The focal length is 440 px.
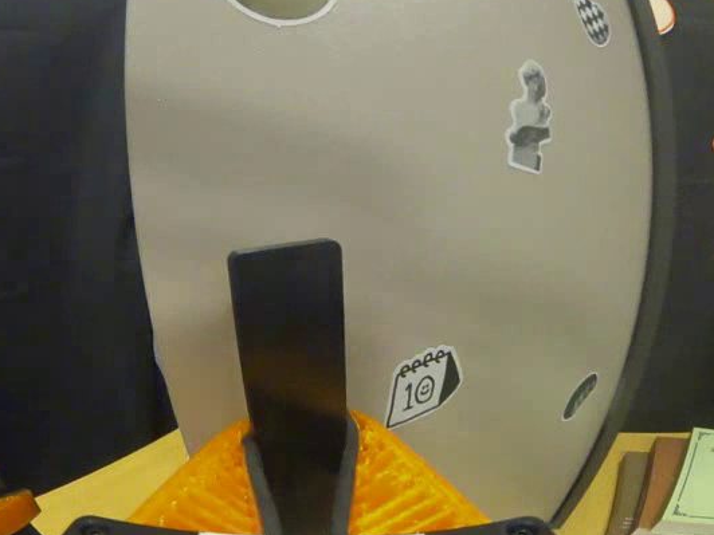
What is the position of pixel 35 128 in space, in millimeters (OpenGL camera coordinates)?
(-786, 382, -790)

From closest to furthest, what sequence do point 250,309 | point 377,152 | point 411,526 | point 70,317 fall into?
point 411,526 < point 250,309 < point 377,152 < point 70,317

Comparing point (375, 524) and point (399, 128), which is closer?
point (375, 524)

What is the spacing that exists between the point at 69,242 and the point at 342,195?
107.4 cm

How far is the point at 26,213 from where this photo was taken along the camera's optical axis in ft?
2.686

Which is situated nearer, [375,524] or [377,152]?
[375,524]

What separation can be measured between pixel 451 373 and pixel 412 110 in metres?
0.113

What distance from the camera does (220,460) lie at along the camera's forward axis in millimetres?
103

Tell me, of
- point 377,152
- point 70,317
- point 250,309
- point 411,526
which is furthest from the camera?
point 70,317

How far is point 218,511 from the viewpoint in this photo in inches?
3.10

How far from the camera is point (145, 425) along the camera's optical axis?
115.7cm

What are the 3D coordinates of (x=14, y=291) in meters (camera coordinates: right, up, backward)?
(-0.844, -0.087, -0.821)

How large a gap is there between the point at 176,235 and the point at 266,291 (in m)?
0.031

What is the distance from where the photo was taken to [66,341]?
3.119 ft

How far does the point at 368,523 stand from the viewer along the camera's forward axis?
0.078 m

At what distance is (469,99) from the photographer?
5.65 inches

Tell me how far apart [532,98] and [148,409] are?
53.83 inches

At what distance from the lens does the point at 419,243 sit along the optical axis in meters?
0.148

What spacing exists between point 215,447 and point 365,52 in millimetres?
149

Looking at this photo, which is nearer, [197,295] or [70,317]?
[197,295]

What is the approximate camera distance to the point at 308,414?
0.121m

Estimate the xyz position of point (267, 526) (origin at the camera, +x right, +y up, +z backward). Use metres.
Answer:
(-0.016, -0.062, -0.073)

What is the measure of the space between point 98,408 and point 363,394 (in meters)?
1.231
